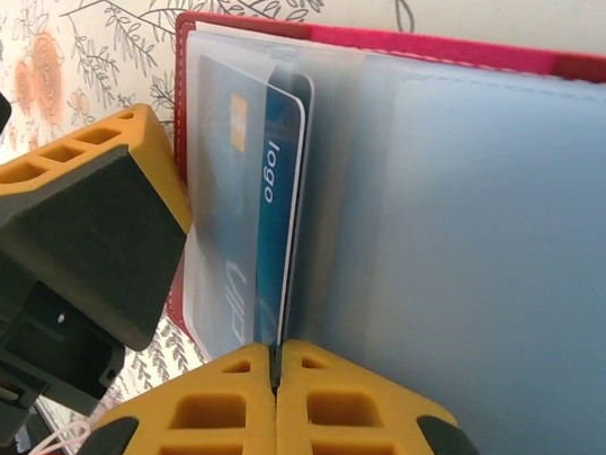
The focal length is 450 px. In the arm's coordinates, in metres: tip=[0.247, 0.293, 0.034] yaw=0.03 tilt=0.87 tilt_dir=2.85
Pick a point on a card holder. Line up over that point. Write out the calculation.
Card holder: pixel (363, 43)
Spot straight below the gripper: (334, 337)
Error right in the picture ≈ 0.005 m
Error up in the picture ≈ 0.066 m
Picture right, in the arm's axes = (cos(yaw), sin(yaw)) = (cos(0.03), sin(0.03)) = (1.000, 0.030)
Picture up, in the arm's axes = (-sin(yaw), cos(yaw)) = (-0.030, 1.000)
Move = error right × picture right + error up × picture up = 0.005 × (1.000, 0.030) + 0.066 × (-0.030, 1.000) = (0.003, 0.066) m
Goal = tip + move = (0.247, 0.293) + (0.003, 0.066) = (0.250, 0.359) m
Length of the move = √(0.003² + 0.066²) = 0.066 m
Lined up before the move (within 0.02 m)? 0.066 ≥ 0.02, so no
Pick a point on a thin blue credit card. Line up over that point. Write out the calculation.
Thin blue credit card: pixel (278, 207)
Spot straight below the gripper: (334, 337)
Error right in the picture ≈ -0.011 m
Error up in the picture ≈ 0.031 m
Picture right, in the arm's axes = (cos(yaw), sin(yaw)) = (cos(0.03), sin(0.03)) = (1.000, 0.030)
Picture up, in the arm's axes = (-sin(yaw), cos(yaw)) = (-0.030, 1.000)
Move = error right × picture right + error up × picture up = -0.011 × (1.000, 0.030) + 0.031 × (-0.030, 1.000) = (-0.012, 0.031) m
Goal = tip + move = (0.247, 0.293) + (-0.012, 0.031) = (0.235, 0.324) m
Length of the move = √((-0.012)² + 0.031²) = 0.033 m
Lined up before the move (within 0.02 m)? 0.033 ≥ 0.02, so no
